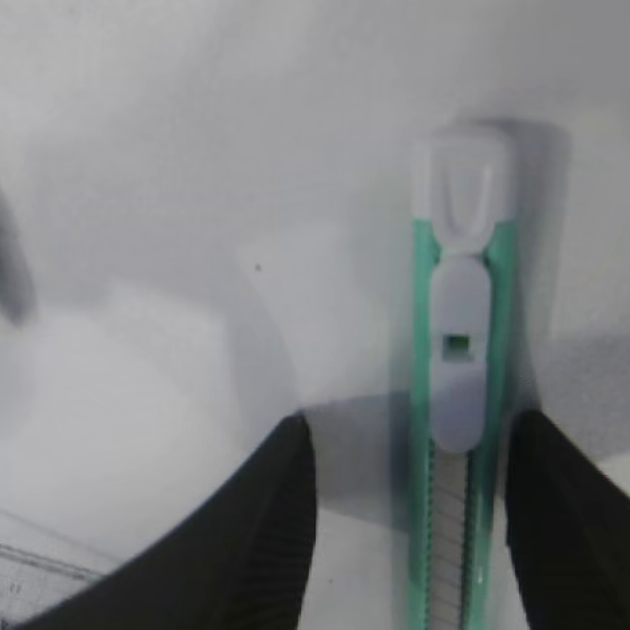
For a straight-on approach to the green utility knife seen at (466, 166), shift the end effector 0.3 inches right and 2.1 inches up.
